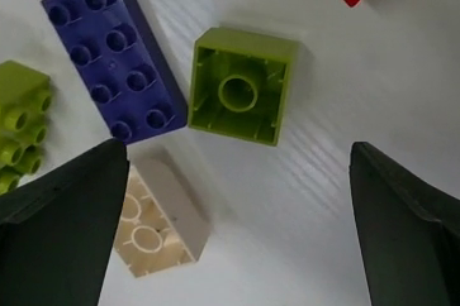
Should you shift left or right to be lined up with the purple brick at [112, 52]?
left

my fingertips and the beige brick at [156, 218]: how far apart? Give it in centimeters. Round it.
6

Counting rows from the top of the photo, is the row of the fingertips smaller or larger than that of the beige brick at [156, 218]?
smaller

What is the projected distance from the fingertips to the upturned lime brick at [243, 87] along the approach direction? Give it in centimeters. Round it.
3

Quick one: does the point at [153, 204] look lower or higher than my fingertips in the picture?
lower

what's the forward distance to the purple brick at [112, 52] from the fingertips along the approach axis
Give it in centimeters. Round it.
4

